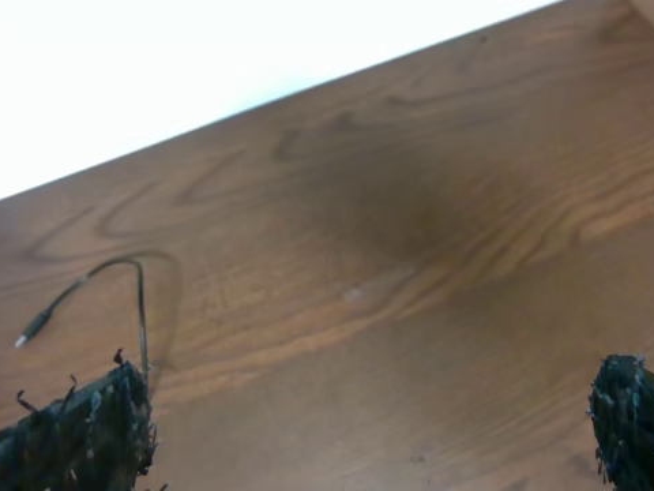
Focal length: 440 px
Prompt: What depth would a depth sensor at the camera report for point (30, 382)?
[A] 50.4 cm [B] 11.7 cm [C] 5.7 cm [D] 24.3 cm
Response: A

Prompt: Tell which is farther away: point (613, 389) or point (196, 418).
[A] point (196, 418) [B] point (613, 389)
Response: A

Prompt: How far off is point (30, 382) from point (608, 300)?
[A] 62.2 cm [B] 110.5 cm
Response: A

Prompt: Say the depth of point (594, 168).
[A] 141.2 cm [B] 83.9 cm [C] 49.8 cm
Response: C

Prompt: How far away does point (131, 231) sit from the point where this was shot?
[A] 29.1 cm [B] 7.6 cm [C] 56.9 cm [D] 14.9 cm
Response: C

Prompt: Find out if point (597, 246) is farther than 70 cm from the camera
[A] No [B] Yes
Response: A

